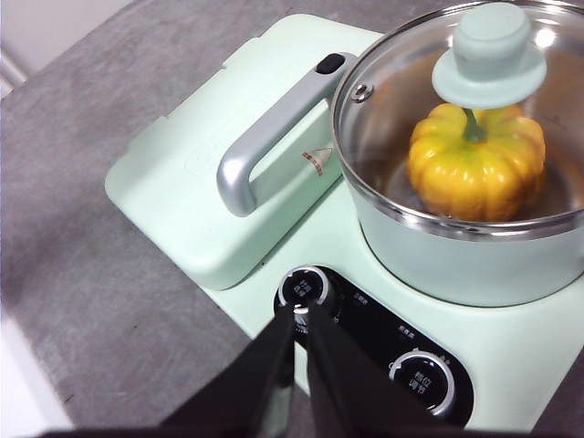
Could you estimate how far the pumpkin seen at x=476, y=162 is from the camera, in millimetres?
Approximately 238 millimetres.

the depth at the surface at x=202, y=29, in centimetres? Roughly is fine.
Approximately 63 centimetres.

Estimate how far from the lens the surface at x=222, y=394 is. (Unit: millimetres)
Approximately 75 millimetres.

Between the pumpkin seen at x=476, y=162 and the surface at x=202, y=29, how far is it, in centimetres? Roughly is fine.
Approximately 53 centimetres.

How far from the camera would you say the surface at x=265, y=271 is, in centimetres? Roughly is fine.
Approximately 30 centimetres.

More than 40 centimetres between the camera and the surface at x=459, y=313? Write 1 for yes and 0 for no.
0

